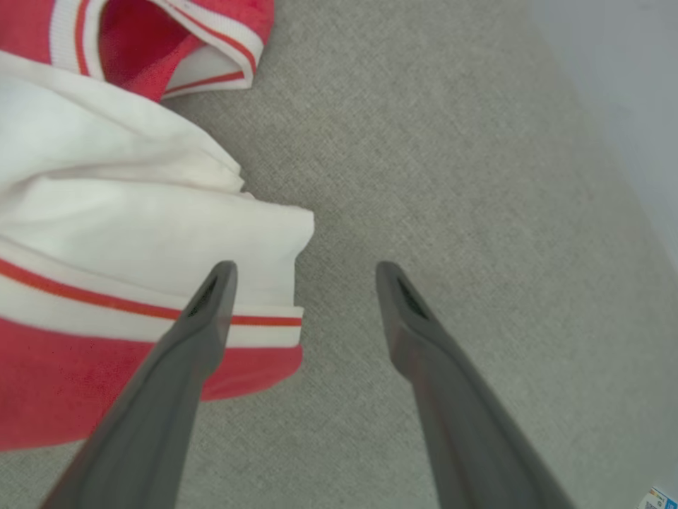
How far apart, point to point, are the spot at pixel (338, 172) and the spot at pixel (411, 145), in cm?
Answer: 4.3
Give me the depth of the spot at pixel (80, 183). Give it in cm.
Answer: 9.5
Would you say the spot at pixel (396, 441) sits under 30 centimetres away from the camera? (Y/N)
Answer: Y
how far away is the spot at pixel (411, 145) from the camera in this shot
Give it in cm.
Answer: 18.5
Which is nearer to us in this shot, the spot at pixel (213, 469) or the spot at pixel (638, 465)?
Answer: spot at pixel (213, 469)
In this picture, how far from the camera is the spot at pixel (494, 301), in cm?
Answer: 21.5
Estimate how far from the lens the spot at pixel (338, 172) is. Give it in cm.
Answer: 17.2
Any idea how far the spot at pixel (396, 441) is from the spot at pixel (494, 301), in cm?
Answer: 10.0
